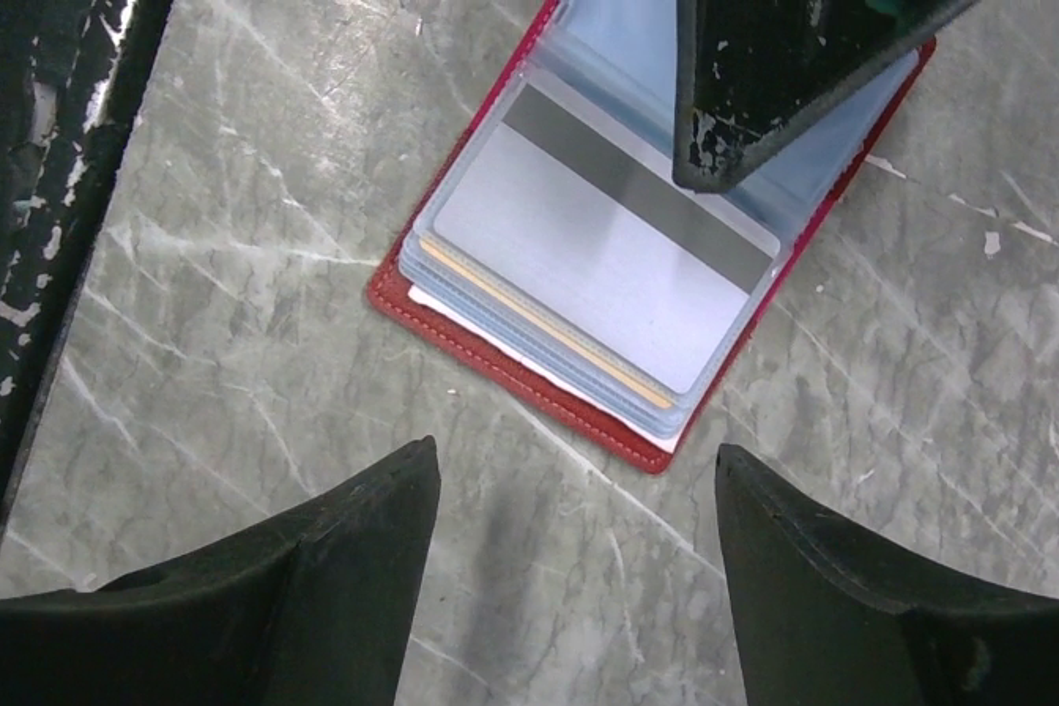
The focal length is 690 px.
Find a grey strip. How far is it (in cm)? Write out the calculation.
Location: (538, 118)
Edges: (514, 101), (762, 275)
Size in the image = √((762 − 514)² + (275 − 101)²) = 303 px
True size ≈ 8.5 cm
Distance = focal length × true size / size in the image = 690 × 8.5 / 303 = 19.4 cm
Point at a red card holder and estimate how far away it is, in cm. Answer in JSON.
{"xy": [426, 322], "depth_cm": 19.9}
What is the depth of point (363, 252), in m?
0.20
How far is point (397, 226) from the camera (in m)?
0.20
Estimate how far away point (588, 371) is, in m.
0.20
